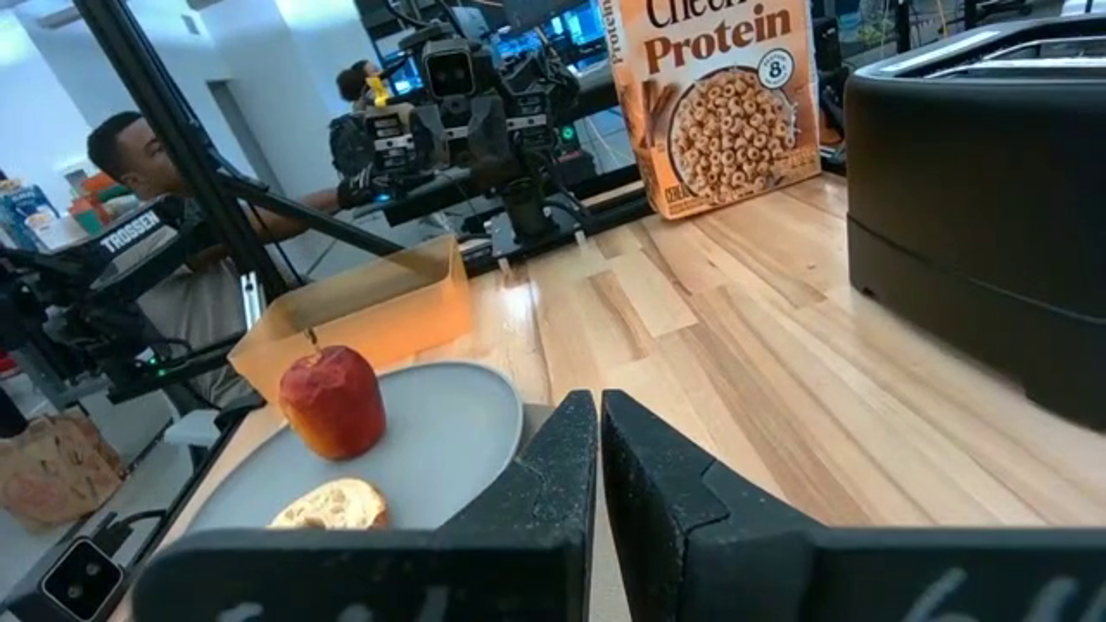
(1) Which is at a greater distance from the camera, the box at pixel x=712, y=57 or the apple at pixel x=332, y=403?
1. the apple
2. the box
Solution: 2.
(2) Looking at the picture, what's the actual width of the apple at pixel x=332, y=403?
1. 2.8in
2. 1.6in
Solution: 1.
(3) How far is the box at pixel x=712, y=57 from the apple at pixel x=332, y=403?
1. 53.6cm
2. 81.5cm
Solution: 1.
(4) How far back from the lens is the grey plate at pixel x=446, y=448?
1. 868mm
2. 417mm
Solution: 2.
